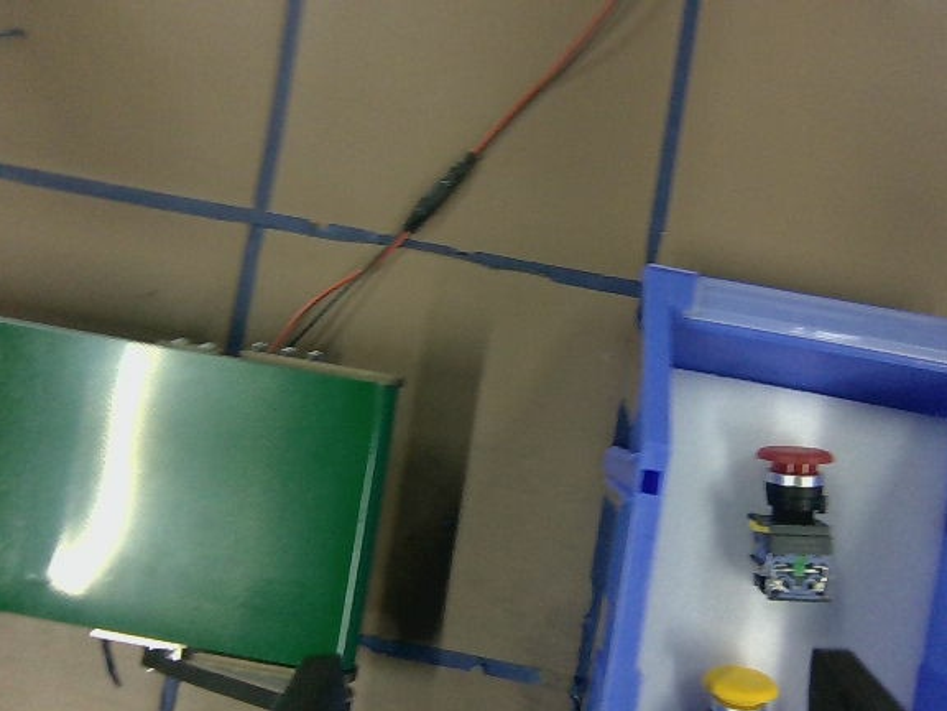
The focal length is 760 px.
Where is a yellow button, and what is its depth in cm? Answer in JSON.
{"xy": [737, 687], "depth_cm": 39.7}
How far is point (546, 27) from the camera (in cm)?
46.0
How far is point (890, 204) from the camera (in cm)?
45.6
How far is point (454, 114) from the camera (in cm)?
46.1
